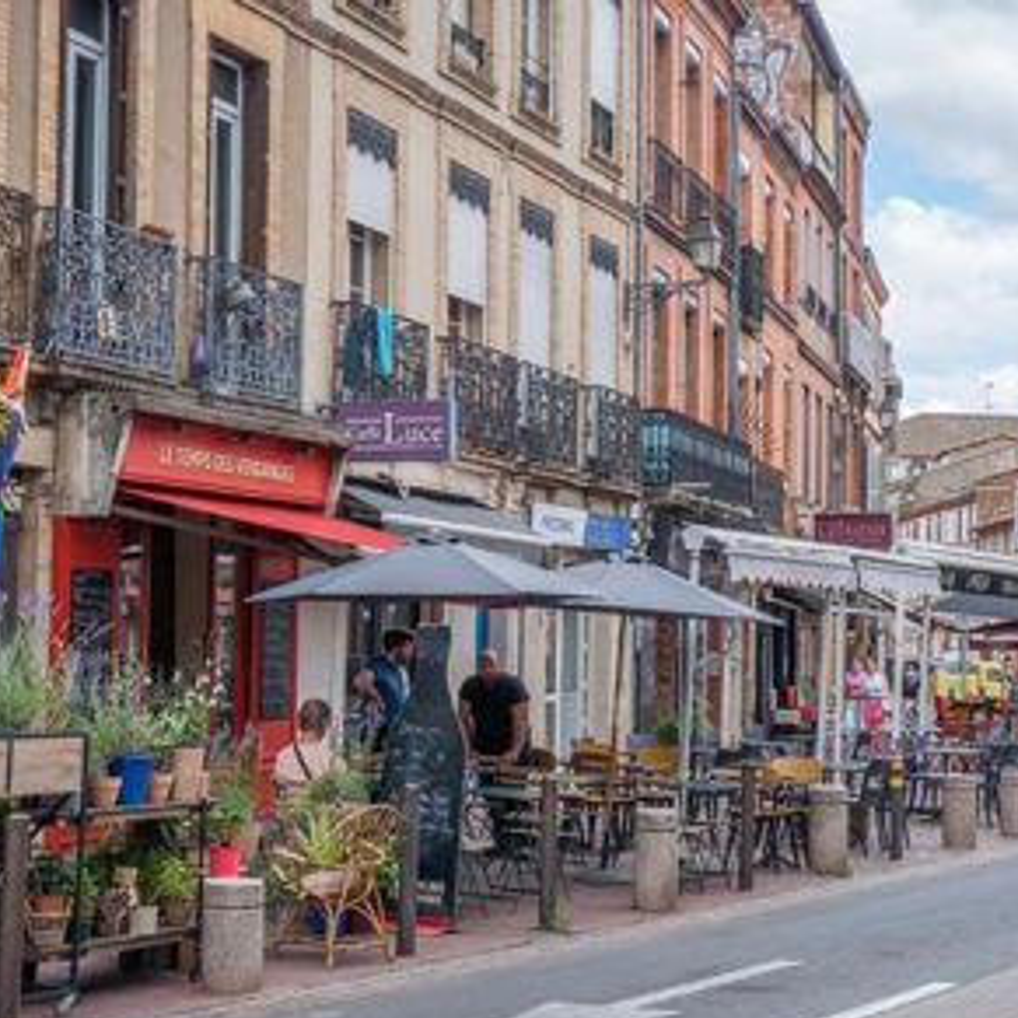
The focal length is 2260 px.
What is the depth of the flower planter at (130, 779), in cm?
1105.5
